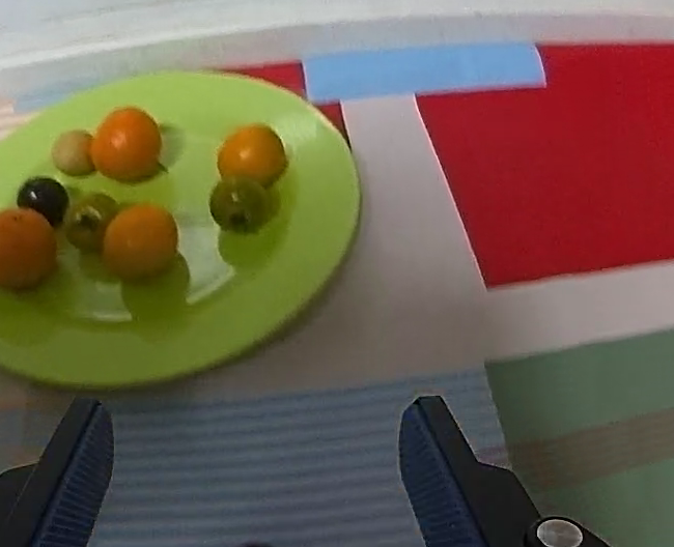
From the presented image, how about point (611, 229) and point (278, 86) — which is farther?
point (278, 86)

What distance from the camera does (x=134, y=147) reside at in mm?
308

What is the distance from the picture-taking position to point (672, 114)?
1.208 feet

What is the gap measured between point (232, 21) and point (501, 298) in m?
0.231

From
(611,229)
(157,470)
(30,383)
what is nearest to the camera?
(157,470)

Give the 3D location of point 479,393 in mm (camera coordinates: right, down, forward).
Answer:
(58, 49, 253)

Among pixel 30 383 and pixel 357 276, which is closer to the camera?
pixel 30 383

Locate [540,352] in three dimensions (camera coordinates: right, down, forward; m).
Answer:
(0.088, 0.034, 0.264)

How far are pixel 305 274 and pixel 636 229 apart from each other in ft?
0.578

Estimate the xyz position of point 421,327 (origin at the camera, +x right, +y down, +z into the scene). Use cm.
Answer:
(3.7, 2.4, 27.4)

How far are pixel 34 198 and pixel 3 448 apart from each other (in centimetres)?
12.9

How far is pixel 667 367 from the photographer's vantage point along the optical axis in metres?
0.256

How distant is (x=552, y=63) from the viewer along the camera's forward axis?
0.385 metres

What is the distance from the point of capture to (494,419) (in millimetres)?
245

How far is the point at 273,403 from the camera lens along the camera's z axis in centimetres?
25.0

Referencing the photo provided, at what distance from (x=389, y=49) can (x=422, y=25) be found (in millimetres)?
26

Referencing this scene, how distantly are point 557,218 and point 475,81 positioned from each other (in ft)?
0.379

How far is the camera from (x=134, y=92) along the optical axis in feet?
1.188

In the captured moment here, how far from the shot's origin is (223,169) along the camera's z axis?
312mm

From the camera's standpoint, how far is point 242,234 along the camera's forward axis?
30.2cm

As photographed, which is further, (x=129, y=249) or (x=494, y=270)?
(x=494, y=270)

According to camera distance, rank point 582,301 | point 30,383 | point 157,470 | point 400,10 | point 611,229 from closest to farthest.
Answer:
point 157,470 < point 30,383 < point 582,301 < point 611,229 < point 400,10

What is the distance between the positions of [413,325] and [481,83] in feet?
0.606
